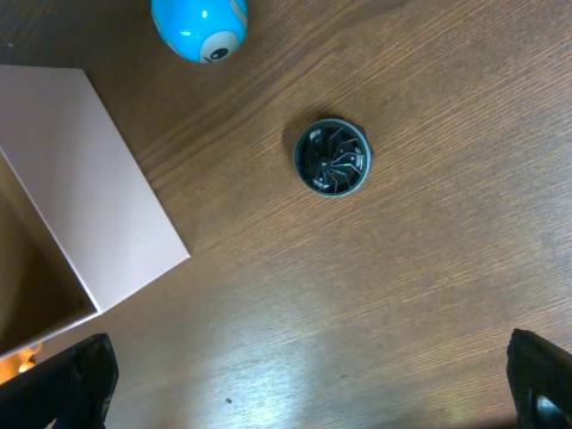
Which way is the box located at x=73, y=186, left or right of the gripper jaws? Left.
Is the blue ball positioned to the left or right of the gripper in this frame? Left.
How far should I advance the hand so its fingertips are level with the box? About 18.8 cm.
